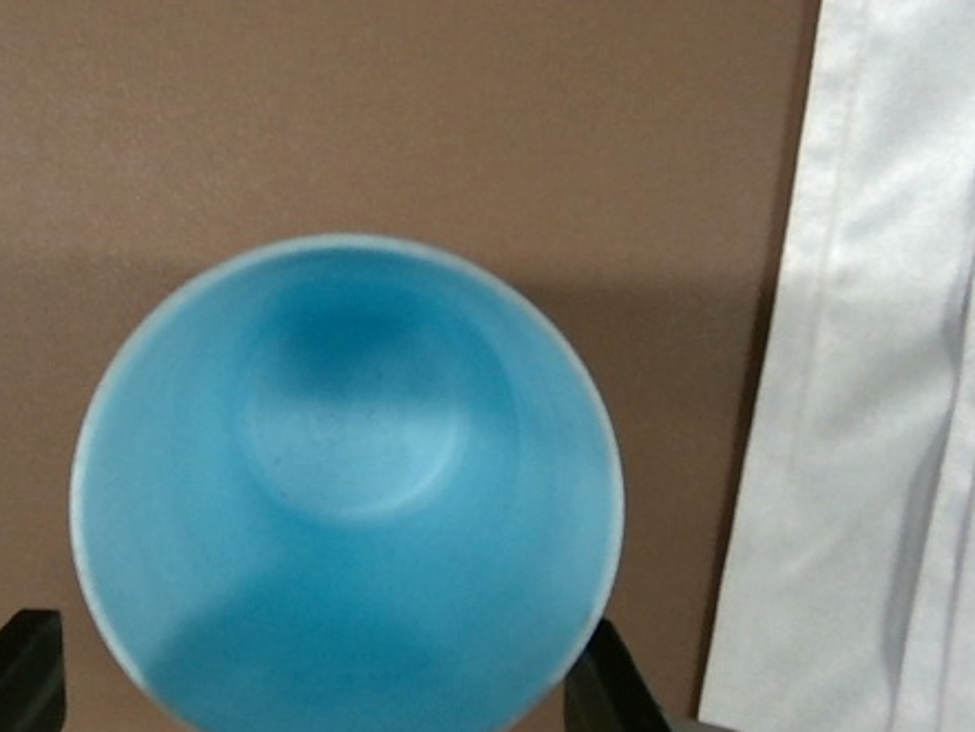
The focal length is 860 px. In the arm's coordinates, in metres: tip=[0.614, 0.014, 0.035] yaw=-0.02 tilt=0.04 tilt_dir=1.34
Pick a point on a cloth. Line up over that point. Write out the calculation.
Cloth: at (889, 638)
Where the gripper would land: (315, 656)
Offset right in the picture: about 0.135 m
Offset up in the picture: about -0.014 m (measured in the arm's xy plane; from this camera angle, the point appears above the landing spot)
Picture right, in the arm's axes = (cos(yaw), sin(yaw)) = (cos(-0.02), sin(-0.02)) = (1.000, -0.020)
Picture up, in the arm's axes = (-sin(yaw), cos(yaw)) = (0.020, 1.000)
Move = offset right * picture right + offset up * picture up = 0.135 * (1.000, -0.020) + (-0.014) * (0.020, 1.000) = (0.135, -0.017) m
Goal = tip + move = (0.614, 0.014) + (0.135, -0.017) = (0.749, -0.003) m
Length of the move = sqrt(0.135^2 + (-0.017)^2) = 0.136 m
Lined up to begin with (within 0.02 m)? 0.136 >= 0.02, so no
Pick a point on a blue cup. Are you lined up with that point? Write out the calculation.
Blue cup: at (350, 483)
Where the gripper would land: (315, 656)
Offset right in the picture: about 0.006 m
Offset up in the picture: about 0.026 m
Picture right, in the arm's axes = (cos(yaw), sin(yaw)) = (cos(-0.02), sin(-0.02)) = (1.000, -0.020)
Picture up, in the arm's axes = (-sin(yaw), cos(yaw)) = (0.020, 1.000)
Move = offset right * picture right + offset up * picture up = 0.006 * (1.000, -0.020) + 0.026 * (0.020, 1.000) = (0.007, 0.026) m
Goal = tip + move = (0.614, 0.014) + (0.007, 0.026) = (0.621, 0.040) m
Length of the move = sqrt(0.007^2 + 0.026^2) = 0.027 m
Lined up (within 0.02 m)? 0.027 >= 0.02, so no
